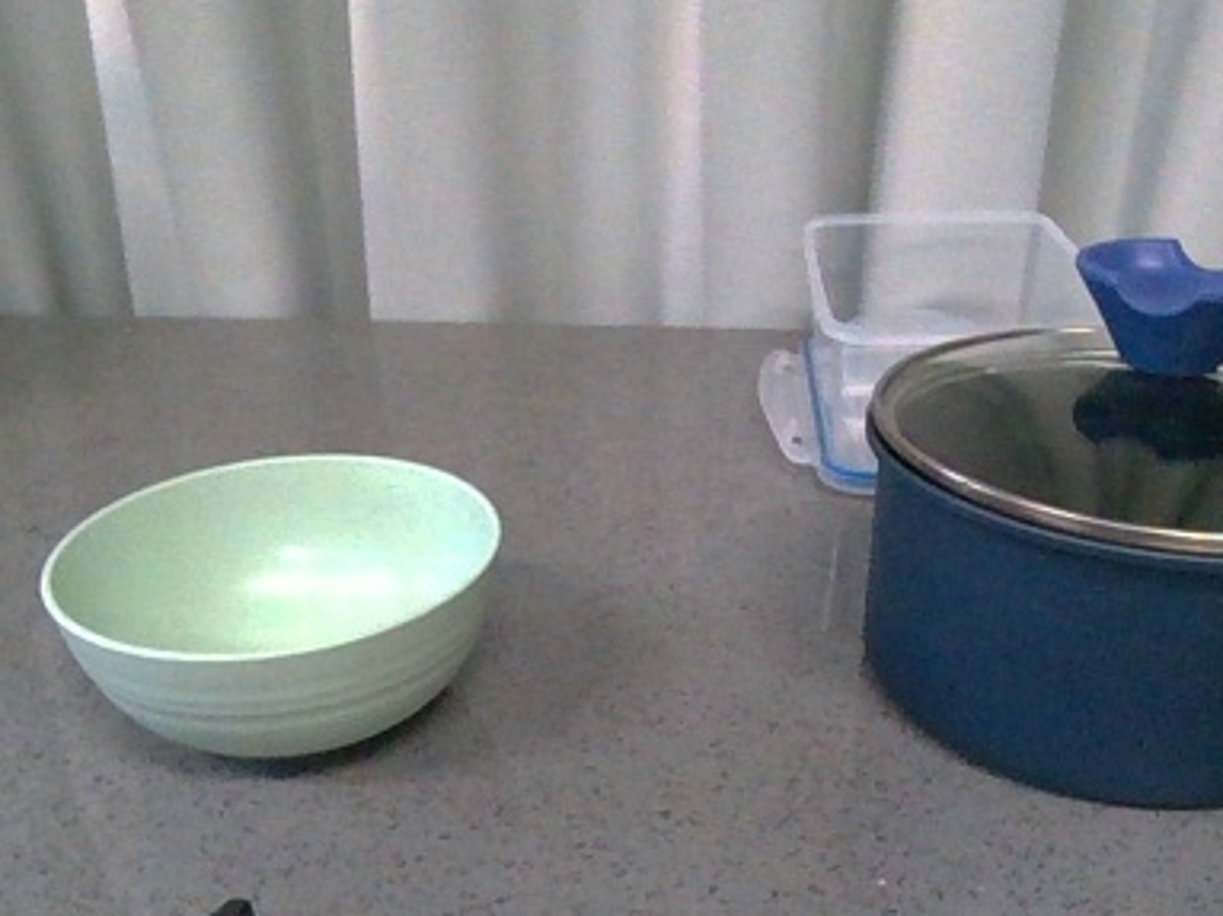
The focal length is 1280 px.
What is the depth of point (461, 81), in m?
0.703
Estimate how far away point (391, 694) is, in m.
0.359
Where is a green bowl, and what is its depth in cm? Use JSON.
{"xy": [257, 604], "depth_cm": 43.5}
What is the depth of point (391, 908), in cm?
33.2
